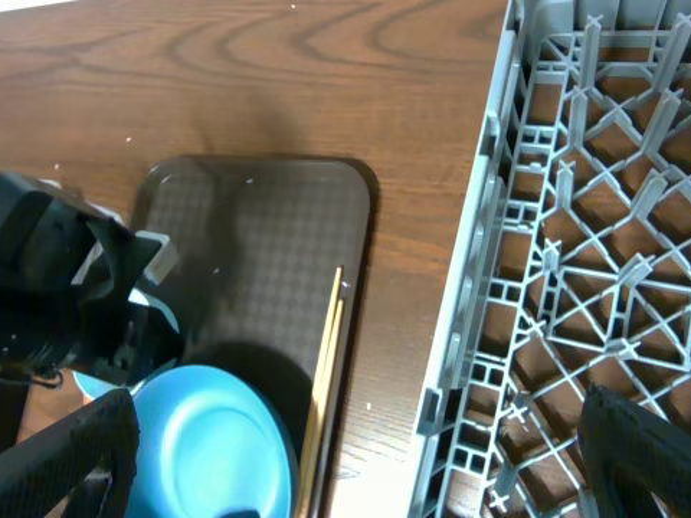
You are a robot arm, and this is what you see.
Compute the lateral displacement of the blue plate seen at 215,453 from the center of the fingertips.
left: 5.7 inches
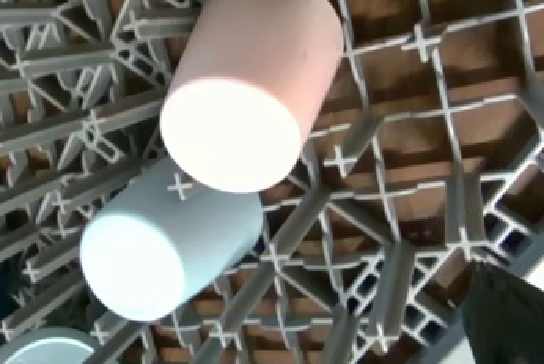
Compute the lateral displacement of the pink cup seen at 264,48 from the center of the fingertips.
right: 0.9 inches
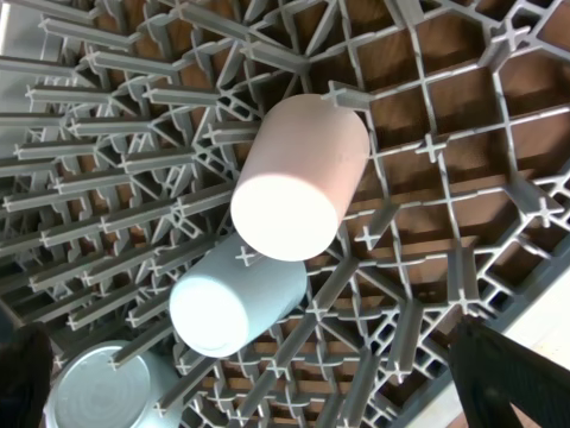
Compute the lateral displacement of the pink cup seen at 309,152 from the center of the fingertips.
right: 1.1 inches
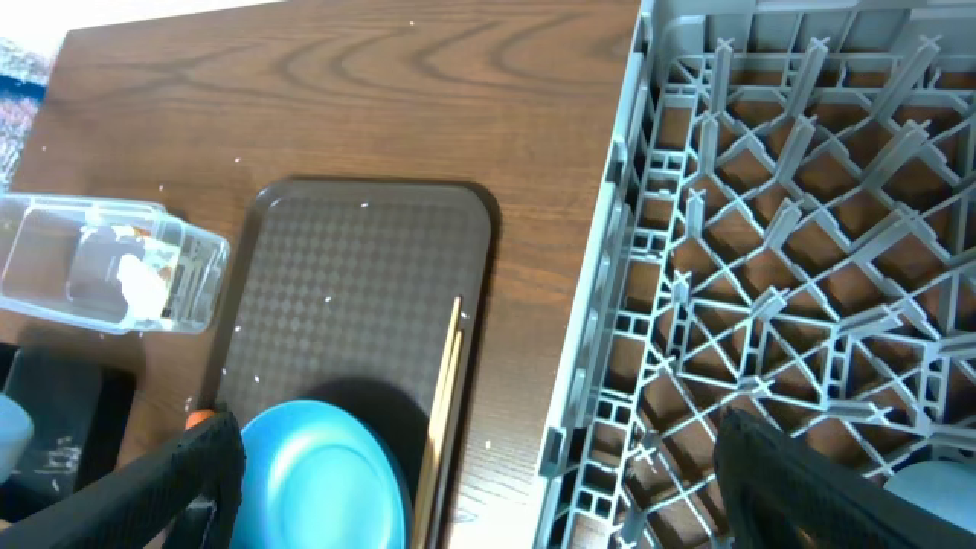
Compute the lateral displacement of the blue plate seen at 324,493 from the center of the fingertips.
left: 5.8 inches
